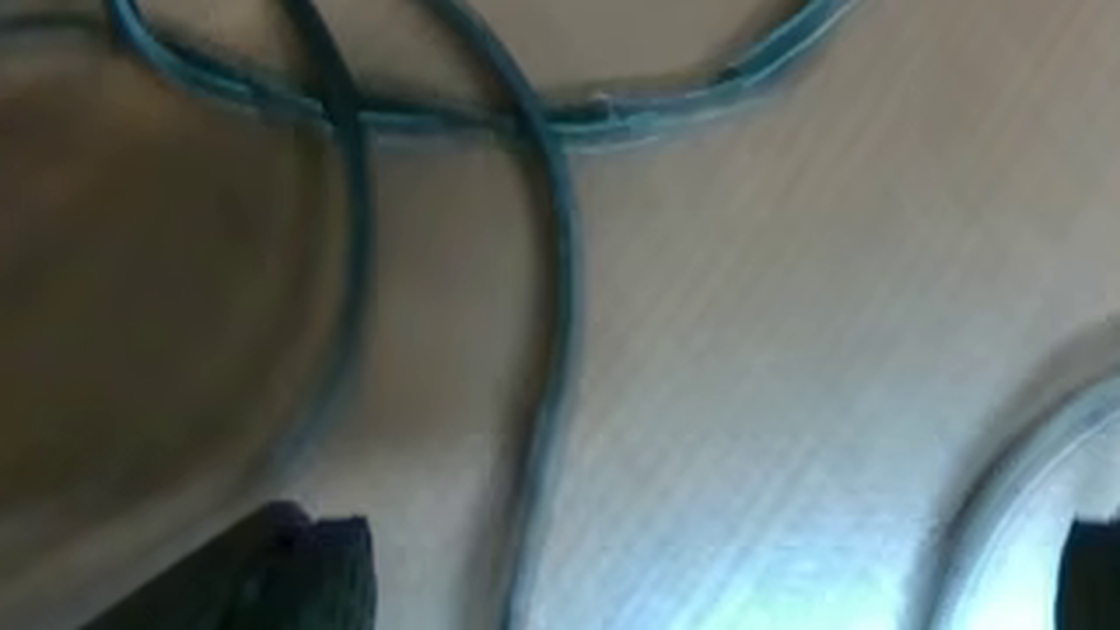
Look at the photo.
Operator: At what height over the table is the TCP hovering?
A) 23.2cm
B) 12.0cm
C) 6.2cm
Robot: B
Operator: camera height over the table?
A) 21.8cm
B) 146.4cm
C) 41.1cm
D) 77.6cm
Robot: A
